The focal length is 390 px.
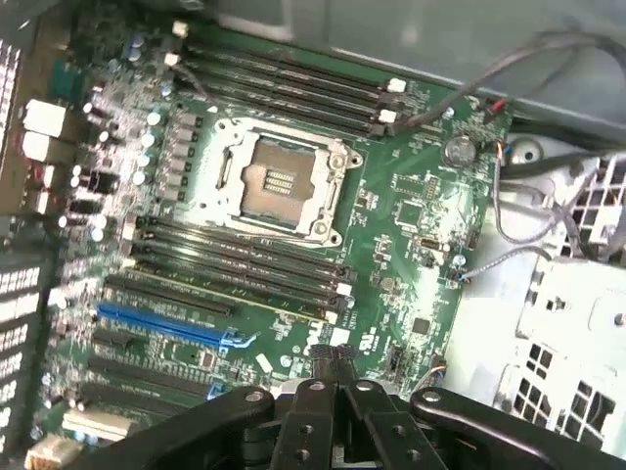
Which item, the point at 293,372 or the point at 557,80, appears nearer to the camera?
the point at 557,80

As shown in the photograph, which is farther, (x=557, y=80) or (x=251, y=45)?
(x=251, y=45)

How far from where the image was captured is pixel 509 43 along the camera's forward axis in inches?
7.69

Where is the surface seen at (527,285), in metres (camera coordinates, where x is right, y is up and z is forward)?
(0.154, -0.033, 0.273)

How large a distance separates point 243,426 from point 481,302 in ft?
0.755

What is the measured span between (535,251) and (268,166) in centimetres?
19.6

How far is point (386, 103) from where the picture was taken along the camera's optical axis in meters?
0.243

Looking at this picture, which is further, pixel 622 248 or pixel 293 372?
pixel 293 372

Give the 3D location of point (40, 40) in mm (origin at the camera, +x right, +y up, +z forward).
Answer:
(-167, 123, 235)

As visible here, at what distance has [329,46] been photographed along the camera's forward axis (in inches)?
9.78

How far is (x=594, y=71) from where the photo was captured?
0.657ft

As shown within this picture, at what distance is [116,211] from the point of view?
267 millimetres

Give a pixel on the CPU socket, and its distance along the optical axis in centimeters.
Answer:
(276, 187), 26.1 centimeters

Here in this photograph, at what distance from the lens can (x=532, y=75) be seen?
0.726 ft

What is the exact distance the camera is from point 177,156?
0.854 ft

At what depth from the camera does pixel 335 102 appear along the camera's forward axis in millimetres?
258

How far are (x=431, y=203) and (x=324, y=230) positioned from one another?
0.249ft

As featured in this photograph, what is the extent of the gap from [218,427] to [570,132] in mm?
299
